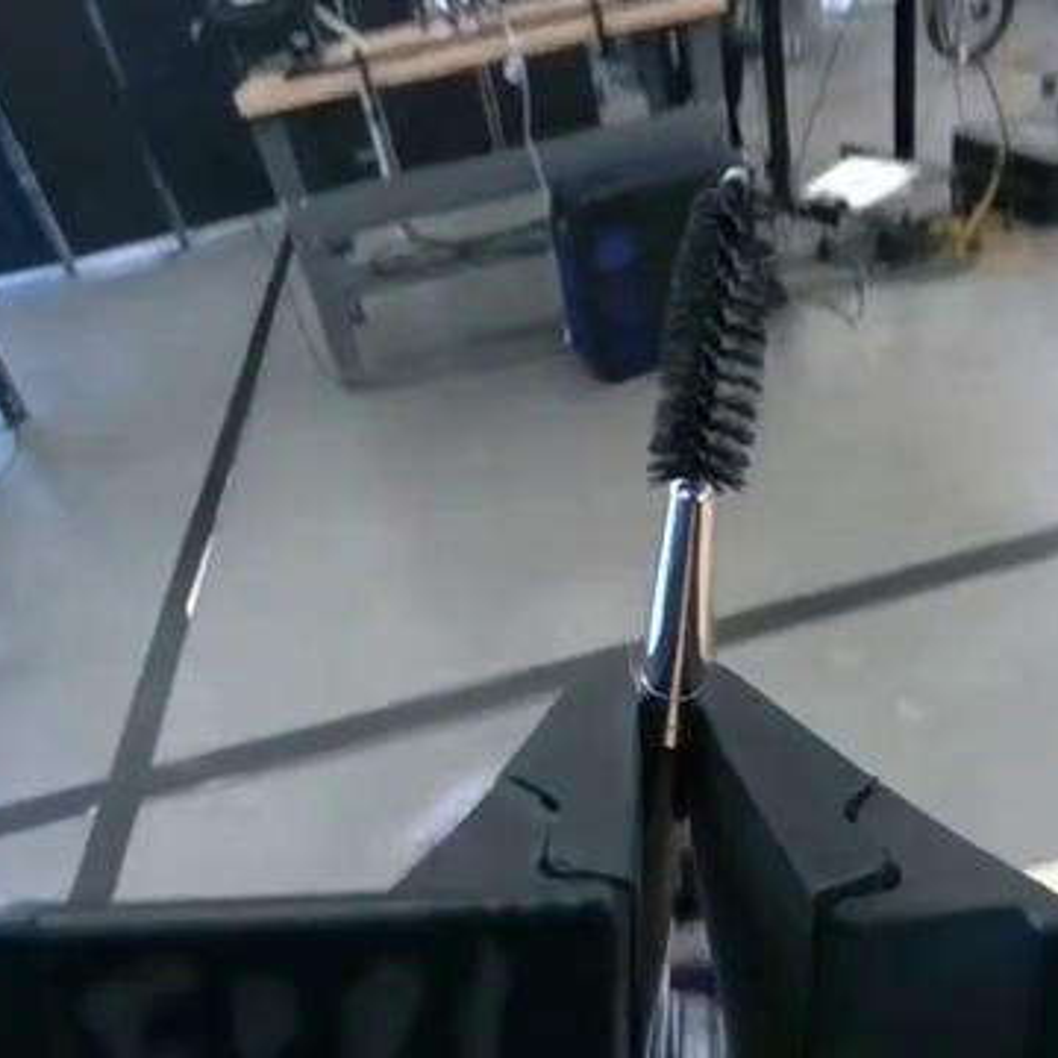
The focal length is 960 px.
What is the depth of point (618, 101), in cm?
263.4
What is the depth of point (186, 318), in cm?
351.2
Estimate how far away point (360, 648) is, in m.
1.749
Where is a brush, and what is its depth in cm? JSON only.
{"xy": [715, 307], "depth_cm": 10.3}
